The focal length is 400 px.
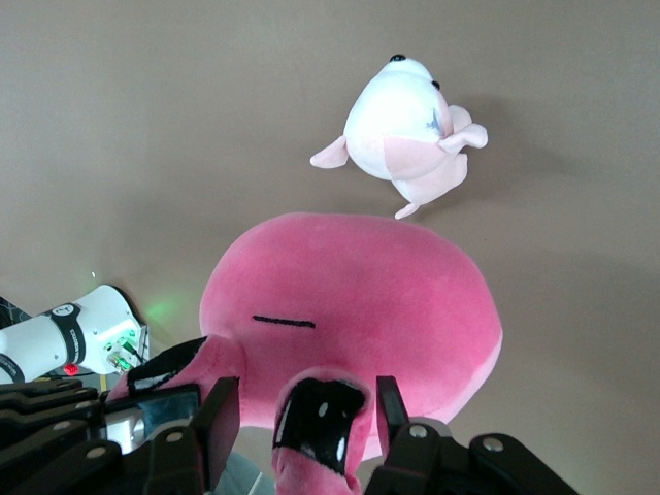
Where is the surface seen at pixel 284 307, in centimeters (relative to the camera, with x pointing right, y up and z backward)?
(-2.4, -2.9, -19.5)

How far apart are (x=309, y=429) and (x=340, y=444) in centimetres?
1.2

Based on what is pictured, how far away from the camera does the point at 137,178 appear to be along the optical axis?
0.781 meters

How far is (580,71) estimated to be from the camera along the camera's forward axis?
41.2cm

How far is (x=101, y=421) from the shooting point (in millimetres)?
149

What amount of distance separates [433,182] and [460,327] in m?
0.276

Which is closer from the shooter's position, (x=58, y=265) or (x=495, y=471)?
(x=495, y=471)

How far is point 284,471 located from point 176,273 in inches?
28.79

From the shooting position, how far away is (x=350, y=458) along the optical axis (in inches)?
5.63

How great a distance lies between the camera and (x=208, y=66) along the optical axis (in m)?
0.631

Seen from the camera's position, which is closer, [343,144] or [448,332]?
[448,332]

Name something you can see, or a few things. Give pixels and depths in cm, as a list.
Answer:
- pink toy (361,300): 19.6 cm

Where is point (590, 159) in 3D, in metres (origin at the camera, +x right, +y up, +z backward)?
(0.279, 0.097, -0.429)

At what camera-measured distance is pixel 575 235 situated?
45.5 cm

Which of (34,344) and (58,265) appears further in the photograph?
(58,265)

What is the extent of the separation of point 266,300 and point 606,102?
41.9cm

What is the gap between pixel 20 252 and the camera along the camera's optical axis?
1.096 meters

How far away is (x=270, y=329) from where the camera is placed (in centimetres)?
19.1
